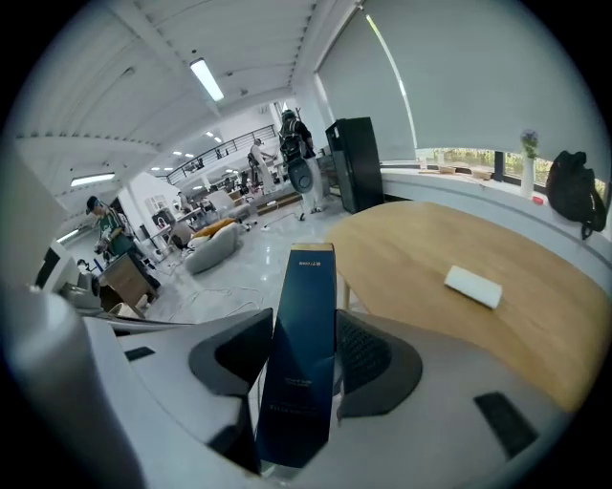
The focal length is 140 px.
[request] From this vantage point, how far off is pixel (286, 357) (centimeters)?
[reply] Estimated at 7.9 centimeters.
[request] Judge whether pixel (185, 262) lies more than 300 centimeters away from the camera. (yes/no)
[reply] No
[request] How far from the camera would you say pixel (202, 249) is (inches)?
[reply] Pixel (202, 249) sits about 58.2 inches away.
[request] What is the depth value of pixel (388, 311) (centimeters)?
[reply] 20.5 centimeters from the camera.
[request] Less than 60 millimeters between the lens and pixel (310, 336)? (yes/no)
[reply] No
